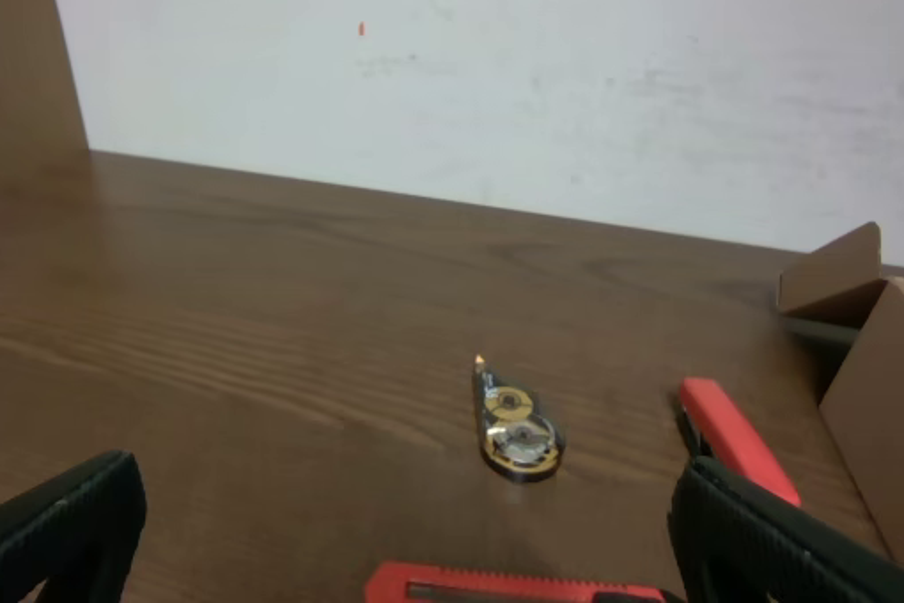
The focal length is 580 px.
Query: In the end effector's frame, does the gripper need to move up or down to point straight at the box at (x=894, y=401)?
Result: Move down.
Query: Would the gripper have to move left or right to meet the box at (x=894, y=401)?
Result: My answer: right.
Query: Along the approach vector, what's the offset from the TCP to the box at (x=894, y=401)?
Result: That'd be 6.8 inches.
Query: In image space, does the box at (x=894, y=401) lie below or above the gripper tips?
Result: The box at (x=894, y=401) appears above the gripper tips in the shot.
